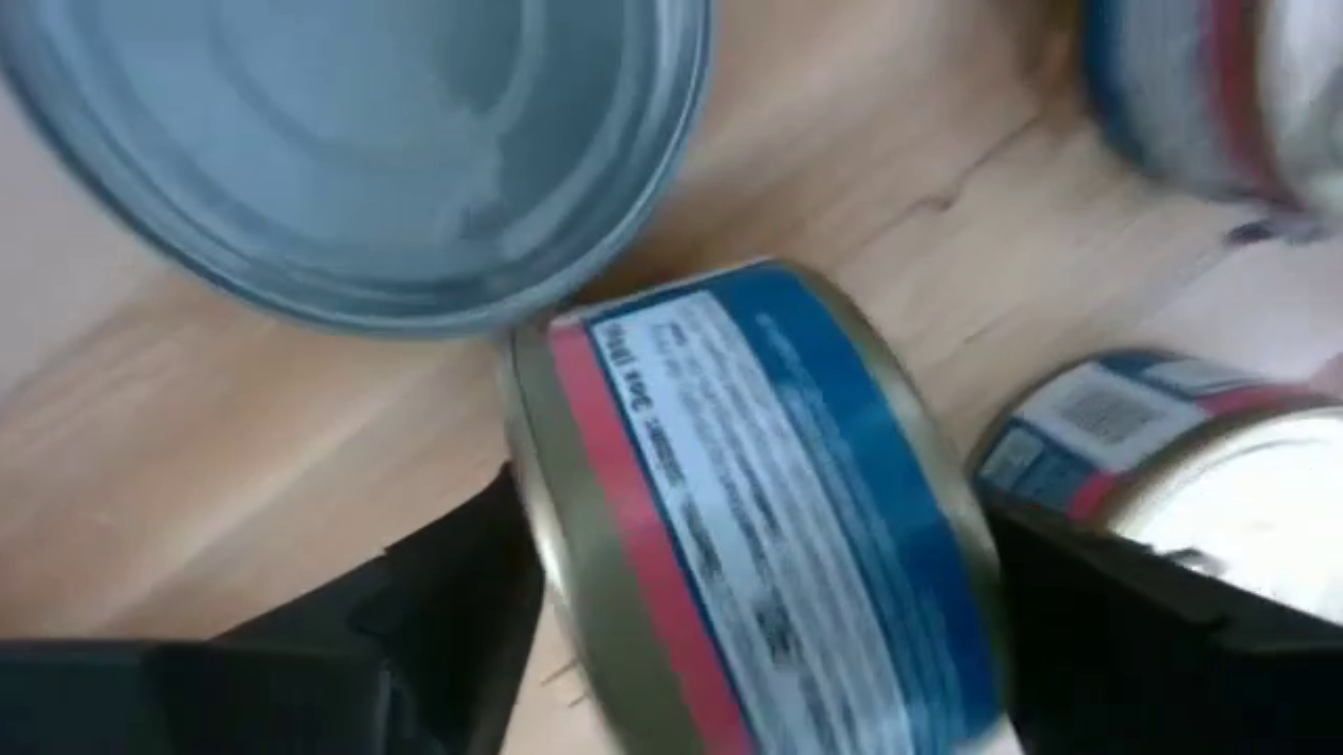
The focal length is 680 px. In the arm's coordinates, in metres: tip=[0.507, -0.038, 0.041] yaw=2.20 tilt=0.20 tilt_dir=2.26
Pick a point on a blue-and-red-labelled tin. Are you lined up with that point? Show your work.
Blue-and-red-labelled tin: at (745, 493)
Where the gripper would land: (746, 495)
Offset right in the picture ≈ -0.011 m
Offset up in the picture ≈ 0.019 m
Picture right, in the arm's axes = (cos(yaw), sin(yaw)) = (cos(2.20), sin(2.20)) = (-0.589, 0.808)
Picture up, in the arm's axes = (-sin(yaw), cos(yaw)) = (-0.808, -0.589)
Move = offset right × picture right + offset up × picture up = -0.011 × (-0.589, 0.808) + 0.019 × (-0.808, -0.589) = (-0.009, -0.020) m
New position = tip + move = (0.507, -0.038) + (-0.009, -0.020) = (0.498, -0.058) m
Distance to move = √((-0.009)² + (-0.020)²) = 0.022 m
Lined up (within 0.02 m)? 0.022 ≥ 0.02, so no
